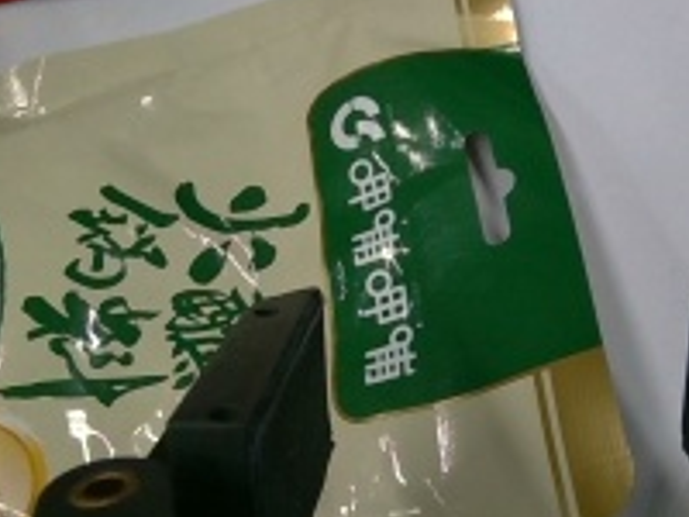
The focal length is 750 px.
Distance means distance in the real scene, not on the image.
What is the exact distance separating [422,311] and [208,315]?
4.5 cm

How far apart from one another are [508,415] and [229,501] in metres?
0.059

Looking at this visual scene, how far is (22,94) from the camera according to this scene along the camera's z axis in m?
0.192

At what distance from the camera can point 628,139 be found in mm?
141

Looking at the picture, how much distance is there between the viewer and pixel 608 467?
0.103m

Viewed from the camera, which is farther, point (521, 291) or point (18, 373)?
point (18, 373)

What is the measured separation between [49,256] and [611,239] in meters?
0.111

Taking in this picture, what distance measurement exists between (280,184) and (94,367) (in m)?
0.052

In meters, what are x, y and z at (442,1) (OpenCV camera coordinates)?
(0.022, -0.056, 0.165)

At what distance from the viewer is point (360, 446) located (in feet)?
0.417

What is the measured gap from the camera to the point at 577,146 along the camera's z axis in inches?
5.66

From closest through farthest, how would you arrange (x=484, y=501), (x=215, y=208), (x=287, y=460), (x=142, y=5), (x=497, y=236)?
(x=287, y=460), (x=484, y=501), (x=497, y=236), (x=215, y=208), (x=142, y=5)

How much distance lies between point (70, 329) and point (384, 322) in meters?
0.062

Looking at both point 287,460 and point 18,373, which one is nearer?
point 287,460

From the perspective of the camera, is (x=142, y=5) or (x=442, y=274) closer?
(x=442, y=274)

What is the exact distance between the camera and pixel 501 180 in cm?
13.7

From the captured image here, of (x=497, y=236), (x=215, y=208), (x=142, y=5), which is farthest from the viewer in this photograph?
(x=142, y=5)

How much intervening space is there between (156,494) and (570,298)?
7.6cm

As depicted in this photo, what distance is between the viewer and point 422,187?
144mm

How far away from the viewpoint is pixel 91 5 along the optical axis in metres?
0.201

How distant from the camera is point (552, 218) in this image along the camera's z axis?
0.128 m

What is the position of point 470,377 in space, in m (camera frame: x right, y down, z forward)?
(0.021, 0.020, 0.122)

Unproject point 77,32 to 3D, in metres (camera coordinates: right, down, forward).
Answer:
(-0.066, -0.056, 0.199)
